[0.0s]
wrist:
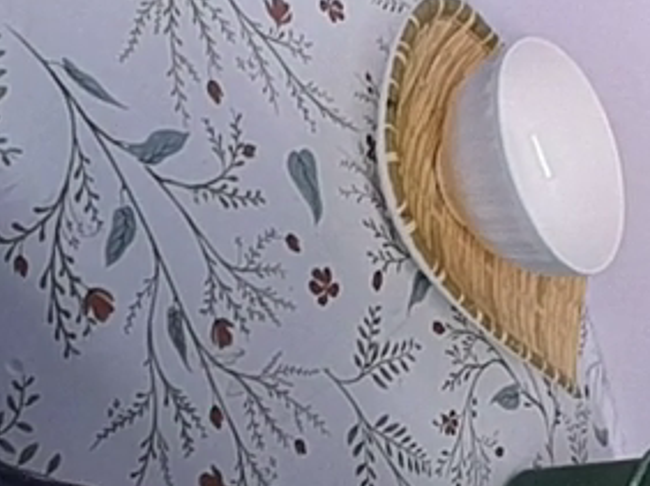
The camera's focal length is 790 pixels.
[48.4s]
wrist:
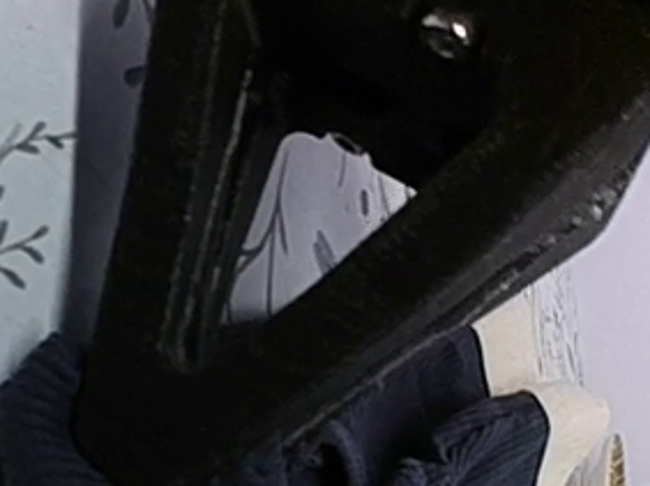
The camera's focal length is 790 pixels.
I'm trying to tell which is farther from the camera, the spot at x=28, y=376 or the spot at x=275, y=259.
The spot at x=275, y=259 is deeper.
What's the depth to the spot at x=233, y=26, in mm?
It's 93 mm away.
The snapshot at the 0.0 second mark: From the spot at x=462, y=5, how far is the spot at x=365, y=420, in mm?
Straight line: 219 mm.
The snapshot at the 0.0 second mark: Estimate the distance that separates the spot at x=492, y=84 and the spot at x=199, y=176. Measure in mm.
Close to 139 mm.
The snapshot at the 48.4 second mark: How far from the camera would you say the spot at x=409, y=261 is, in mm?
About 82 mm.
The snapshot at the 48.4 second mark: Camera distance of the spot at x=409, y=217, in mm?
Approximately 82 mm.
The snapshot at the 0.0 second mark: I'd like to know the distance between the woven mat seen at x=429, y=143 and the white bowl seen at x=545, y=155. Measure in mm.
They're about 70 mm apart.
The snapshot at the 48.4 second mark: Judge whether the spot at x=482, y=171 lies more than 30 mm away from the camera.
Yes.
